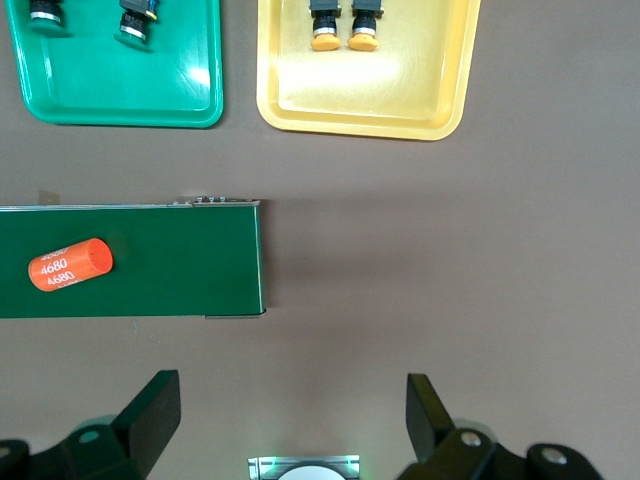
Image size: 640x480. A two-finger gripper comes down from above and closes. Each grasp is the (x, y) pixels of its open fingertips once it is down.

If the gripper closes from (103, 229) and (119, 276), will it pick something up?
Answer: No

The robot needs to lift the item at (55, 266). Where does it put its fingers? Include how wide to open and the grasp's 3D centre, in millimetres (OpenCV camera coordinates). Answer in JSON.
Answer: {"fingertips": [[58, 240], [83, 287]], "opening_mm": 67, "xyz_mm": [-324, 29, 495]}

